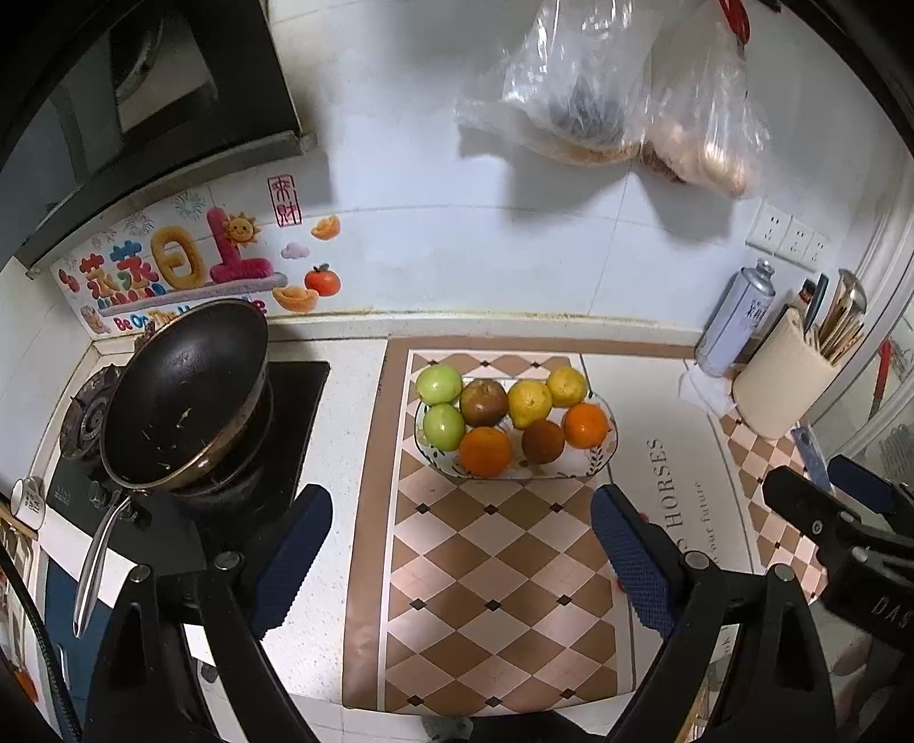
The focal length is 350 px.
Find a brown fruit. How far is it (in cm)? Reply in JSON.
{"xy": [484, 398], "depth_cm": 44.2}
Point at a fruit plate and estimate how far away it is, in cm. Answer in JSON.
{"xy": [576, 463], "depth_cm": 44.1}
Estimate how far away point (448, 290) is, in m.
0.542
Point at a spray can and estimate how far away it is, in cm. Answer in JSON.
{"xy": [750, 295], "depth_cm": 41.7}
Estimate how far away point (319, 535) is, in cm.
10.0
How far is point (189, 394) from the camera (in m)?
0.435
